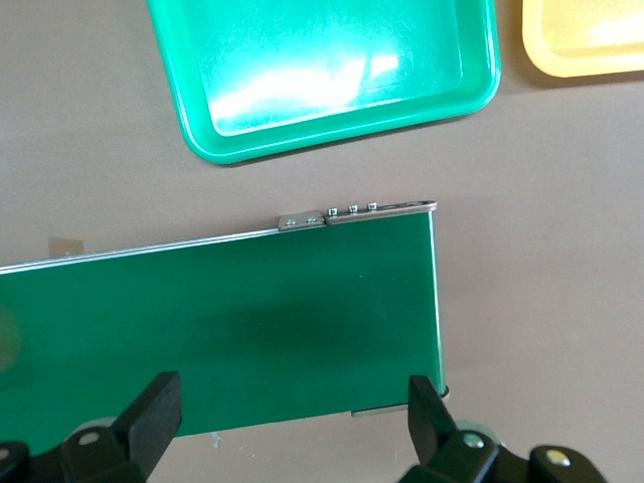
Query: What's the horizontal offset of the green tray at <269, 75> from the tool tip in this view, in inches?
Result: left: 1.3
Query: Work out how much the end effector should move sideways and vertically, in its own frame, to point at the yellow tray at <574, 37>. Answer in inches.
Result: right: 8.6 and up: 8.3
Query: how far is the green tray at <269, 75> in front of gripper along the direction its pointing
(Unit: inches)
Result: 6.8
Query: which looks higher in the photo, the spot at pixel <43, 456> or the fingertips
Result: the fingertips
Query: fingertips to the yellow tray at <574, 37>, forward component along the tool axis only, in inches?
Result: 7.1
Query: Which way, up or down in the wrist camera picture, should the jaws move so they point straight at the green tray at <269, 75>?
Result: up
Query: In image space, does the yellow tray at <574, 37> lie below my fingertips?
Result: no
